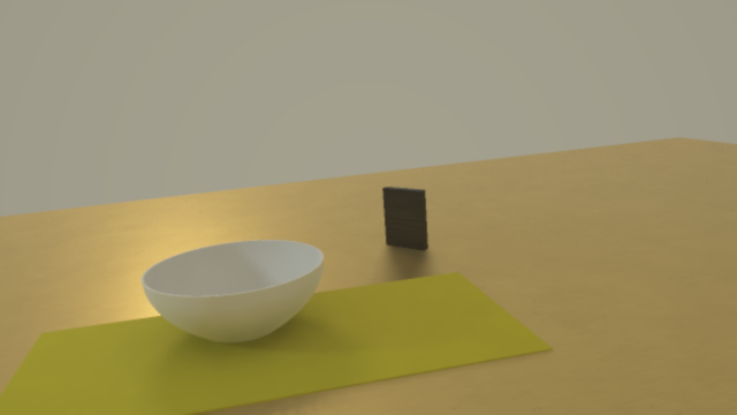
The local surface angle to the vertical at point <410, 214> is 0 deg.
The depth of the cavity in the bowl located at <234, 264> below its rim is 0.053 m.
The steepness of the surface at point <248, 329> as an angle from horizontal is 45 deg.
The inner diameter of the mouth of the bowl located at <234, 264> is 0.154 m.
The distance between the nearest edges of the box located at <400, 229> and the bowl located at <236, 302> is 0.193 m.
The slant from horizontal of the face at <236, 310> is 70 deg.
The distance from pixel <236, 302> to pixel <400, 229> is 0.332 m.
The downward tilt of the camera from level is 13 deg.
